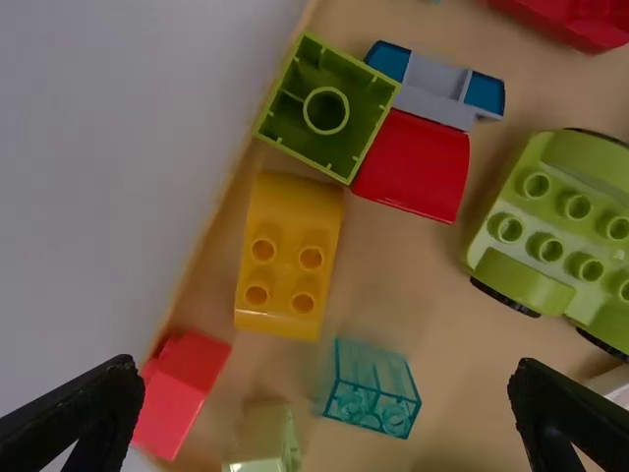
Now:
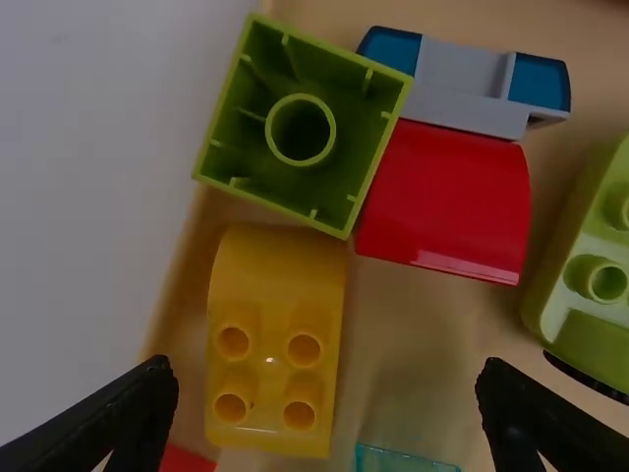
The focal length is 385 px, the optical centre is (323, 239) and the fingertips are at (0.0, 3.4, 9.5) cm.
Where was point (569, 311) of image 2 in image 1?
[486, 248]
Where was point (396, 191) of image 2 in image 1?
[384, 157]
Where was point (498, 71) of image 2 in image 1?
[459, 82]
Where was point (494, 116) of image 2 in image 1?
[453, 113]
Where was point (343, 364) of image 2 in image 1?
[332, 279]
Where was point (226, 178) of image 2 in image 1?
[273, 137]
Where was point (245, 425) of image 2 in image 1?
[263, 310]
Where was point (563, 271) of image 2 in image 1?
[486, 222]
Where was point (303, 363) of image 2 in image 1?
[309, 267]
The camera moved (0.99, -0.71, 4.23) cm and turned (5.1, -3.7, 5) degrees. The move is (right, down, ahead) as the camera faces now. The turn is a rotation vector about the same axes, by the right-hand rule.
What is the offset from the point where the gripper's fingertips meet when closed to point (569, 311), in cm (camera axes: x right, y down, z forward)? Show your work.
In image 1: (486, 248)
Lens distortion: small
Without the rotation = (486, 248) rotated by (-5.1, 3.7, -5) degrees = (519, 267)
Shift in x = 519 - 569 = -50 px
Pixels from centre = 519 - 323 = 196 px
Depth = (focal length * move right - pixels from centre * move ahead) / shift = (385 * 0.99 - 196 * 4.23) / (-50) = (381.15 - 829.08) / (-50) = -447.93 / (-50) = 9.0 cm
Right of the camera = (x - centre x) * depth / focal length = (569 - 323) * 9.0 / 385 = 5.8 cm
Down from the camera = (y - centre y) * depth / focal length = (311 - 239) * 9.0 / 385 = 1.7 cm
Offset = (right, down, depth) - fingertips = (5.8, 1.7, 9.0) - (0.0, 3.4, 9.5) = (5.8, -1.7, -0.5) cm
Is that point where the fingertips would close? no
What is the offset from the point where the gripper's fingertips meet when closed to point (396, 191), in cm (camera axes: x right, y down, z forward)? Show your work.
In image 1: (384, 157)
Lens distortion: small
Without the rotation = (384, 157) rotated by (-5.1, 3.7, -5) degrees = (403, 185)
Shift in x = 403 - 396 = 7 px, too small to triangulate
Depth by eye: about 7.5 cm
Right of the camera = (x - centre x) * depth / focal length = (396 - 323) * 7.5 / 385 = 1.4 cm
Down from the camera = (y - centre y) * depth / focal length = (191 - 239) * 7.5 / 385 = -0.9 cm
Offset = (right, down, depth) - fingertips = (1.4, -0.9, 7.5) - (0.0, 3.4, 9.5) = (1.4, -4.3, -2.0) cm
Is that point where the fingertips would close? no
